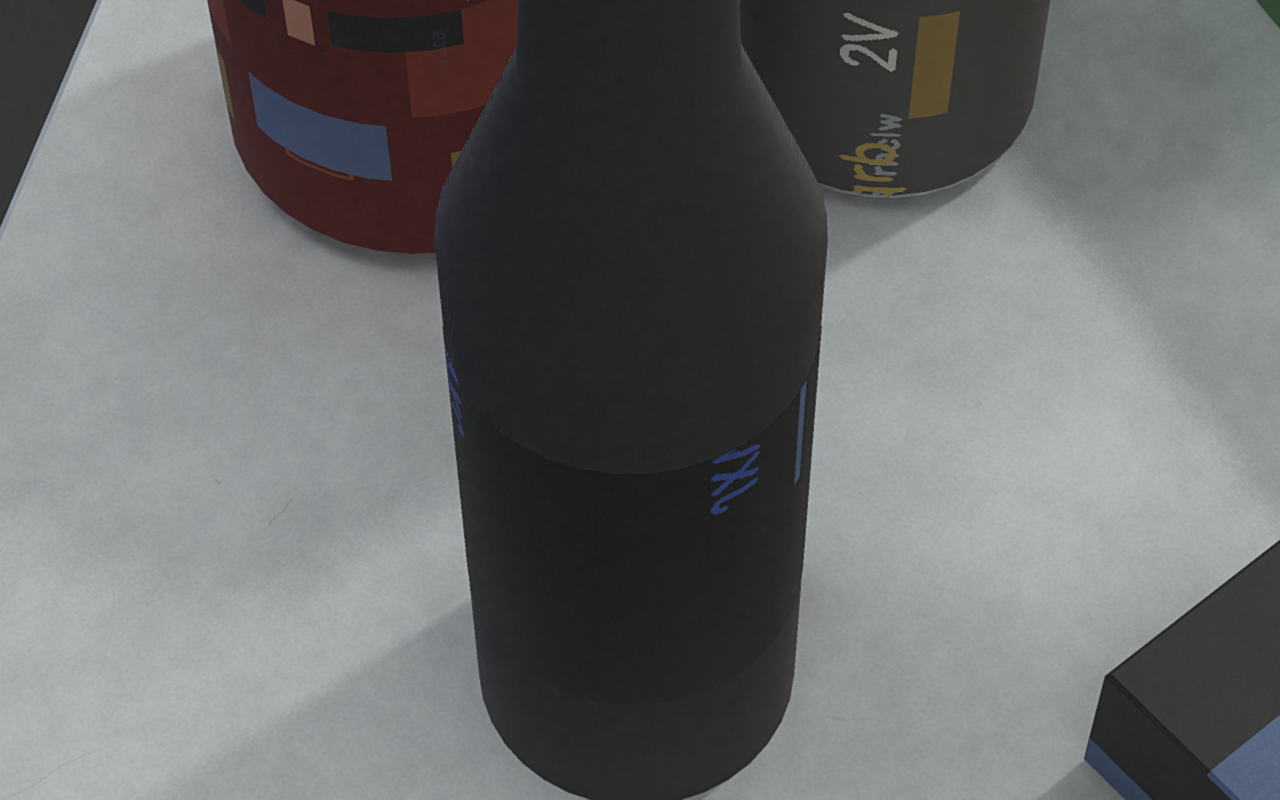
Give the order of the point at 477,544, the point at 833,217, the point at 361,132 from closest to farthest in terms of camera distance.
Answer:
the point at 477,544 < the point at 361,132 < the point at 833,217

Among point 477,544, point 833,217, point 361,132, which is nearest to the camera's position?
point 477,544

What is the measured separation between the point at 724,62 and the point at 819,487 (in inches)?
7.63

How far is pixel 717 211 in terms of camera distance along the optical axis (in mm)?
435

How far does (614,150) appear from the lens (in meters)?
0.42

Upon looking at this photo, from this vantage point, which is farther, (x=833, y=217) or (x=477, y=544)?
(x=833, y=217)

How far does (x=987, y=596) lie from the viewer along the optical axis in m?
0.59

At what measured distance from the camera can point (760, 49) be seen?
2.029 feet

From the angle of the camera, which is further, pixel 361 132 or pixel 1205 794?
pixel 361 132

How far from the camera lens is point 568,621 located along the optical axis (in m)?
0.51

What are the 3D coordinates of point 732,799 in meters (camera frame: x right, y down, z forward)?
(0.017, 0.074, 0.565)

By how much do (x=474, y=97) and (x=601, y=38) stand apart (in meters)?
0.18

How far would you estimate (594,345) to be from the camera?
44.5 cm

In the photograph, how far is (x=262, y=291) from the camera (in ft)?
2.06

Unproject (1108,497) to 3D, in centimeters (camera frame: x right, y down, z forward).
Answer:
(9.2, 1.9, 60.0)

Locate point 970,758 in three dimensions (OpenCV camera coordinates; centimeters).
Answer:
(6.2, 6.7, 56.9)

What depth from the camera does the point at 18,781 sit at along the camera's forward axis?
56.7cm

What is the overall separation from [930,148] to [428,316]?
0.355ft

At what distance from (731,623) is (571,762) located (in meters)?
0.06

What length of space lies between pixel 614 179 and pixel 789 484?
8.8 cm

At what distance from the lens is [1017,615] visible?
0.59m

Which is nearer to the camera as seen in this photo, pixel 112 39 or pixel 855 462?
pixel 855 462

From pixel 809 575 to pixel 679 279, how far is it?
163 mm
